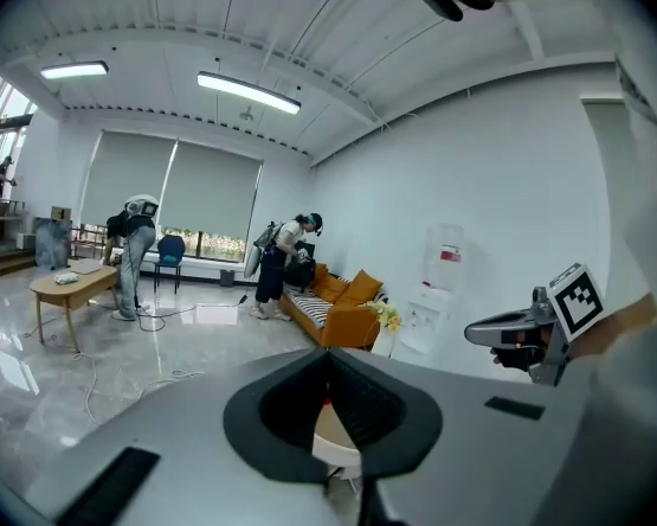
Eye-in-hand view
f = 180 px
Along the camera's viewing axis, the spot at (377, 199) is 2.05 m out.
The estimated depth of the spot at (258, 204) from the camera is 3.30 m.
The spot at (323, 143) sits 2.92 m from the camera.
